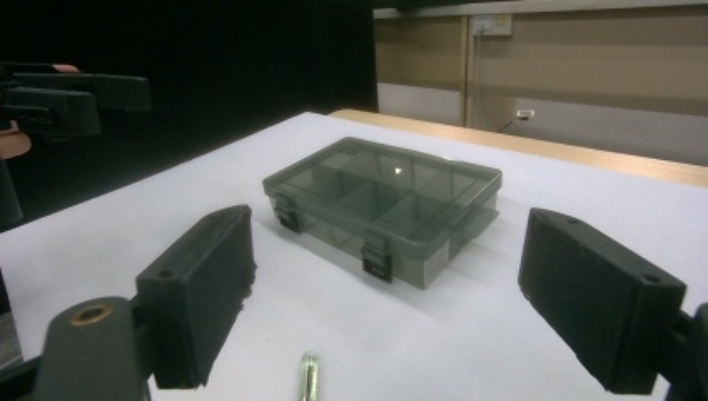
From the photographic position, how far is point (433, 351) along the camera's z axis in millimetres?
232

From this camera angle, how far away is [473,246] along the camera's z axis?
12.44 inches

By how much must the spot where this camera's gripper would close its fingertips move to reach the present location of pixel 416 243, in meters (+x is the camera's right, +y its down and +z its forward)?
(0.036, 0.021, 0.144)

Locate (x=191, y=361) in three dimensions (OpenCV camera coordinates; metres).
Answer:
(-0.030, 0.030, 0.067)

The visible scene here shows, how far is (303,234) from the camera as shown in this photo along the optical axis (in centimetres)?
36.1

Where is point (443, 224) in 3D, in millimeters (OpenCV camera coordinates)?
(69, 17, 274)

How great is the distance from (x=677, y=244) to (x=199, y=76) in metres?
0.97

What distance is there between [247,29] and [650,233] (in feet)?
3.32

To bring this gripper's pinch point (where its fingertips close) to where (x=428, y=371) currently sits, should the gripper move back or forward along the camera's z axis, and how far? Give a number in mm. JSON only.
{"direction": "forward", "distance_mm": 108}

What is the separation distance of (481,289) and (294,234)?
0.601 ft

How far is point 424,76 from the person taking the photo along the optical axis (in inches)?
77.36

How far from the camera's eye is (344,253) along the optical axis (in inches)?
12.90

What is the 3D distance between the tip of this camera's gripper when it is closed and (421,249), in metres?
0.15

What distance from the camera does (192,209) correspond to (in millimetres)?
429

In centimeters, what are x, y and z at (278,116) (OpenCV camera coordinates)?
(-23.7, -27.3, 115.4)

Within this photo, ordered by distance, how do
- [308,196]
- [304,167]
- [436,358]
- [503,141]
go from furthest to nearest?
1. [503,141]
2. [304,167]
3. [308,196]
4. [436,358]

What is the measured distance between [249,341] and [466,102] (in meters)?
1.83

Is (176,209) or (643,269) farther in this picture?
(176,209)

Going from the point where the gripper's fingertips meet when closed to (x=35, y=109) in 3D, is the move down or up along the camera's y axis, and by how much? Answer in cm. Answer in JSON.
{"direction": "up", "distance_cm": 5.9}

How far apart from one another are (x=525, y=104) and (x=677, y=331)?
2684 mm

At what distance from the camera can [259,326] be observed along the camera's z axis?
267 mm

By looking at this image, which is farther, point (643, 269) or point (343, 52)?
point (343, 52)

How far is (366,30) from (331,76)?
0.28 meters

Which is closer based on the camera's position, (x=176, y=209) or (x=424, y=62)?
(x=176, y=209)

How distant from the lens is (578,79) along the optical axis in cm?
146.8

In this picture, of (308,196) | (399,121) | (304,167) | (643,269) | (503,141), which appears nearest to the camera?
(643,269)

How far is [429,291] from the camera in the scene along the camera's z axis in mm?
277
